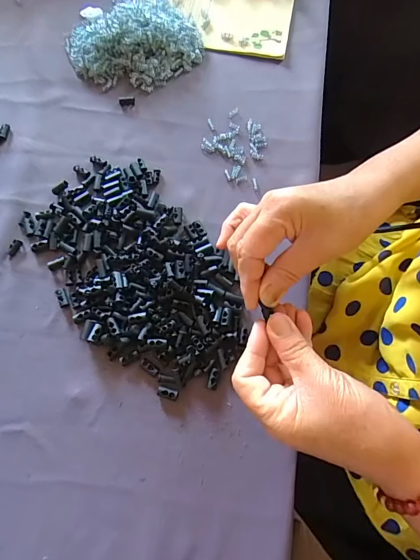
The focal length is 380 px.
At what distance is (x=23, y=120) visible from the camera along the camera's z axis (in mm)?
424

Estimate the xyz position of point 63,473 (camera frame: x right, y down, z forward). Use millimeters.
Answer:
(-127, 166, 335)

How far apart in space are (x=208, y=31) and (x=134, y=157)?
0.206 metres

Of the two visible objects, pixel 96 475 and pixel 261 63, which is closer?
pixel 96 475

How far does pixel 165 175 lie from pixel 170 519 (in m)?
0.323

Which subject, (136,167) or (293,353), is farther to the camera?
(136,167)

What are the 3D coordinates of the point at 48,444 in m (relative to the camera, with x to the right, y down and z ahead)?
(-0.143, 0.144, 0.340)

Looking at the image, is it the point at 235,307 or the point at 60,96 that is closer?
the point at 235,307

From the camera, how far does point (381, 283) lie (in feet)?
1.343

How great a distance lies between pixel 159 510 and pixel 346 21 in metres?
0.643

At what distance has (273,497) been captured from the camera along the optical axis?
1.079 feet

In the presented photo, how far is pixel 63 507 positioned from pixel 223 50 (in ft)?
1.688

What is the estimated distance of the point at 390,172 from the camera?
0.929 ft

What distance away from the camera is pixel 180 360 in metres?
0.345

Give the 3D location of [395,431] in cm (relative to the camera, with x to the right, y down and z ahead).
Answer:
(11.5, 9.3, 24.8)

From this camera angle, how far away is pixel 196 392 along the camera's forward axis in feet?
1.140

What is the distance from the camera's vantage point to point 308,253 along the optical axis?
270mm

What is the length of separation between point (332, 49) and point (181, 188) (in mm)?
382

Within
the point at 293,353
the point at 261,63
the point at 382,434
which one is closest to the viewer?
the point at 382,434

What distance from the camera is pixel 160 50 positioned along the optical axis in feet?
1.412

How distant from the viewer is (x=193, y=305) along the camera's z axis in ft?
1.180

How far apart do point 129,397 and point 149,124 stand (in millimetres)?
298

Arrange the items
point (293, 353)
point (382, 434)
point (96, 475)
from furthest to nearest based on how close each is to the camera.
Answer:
point (96, 475) > point (293, 353) > point (382, 434)
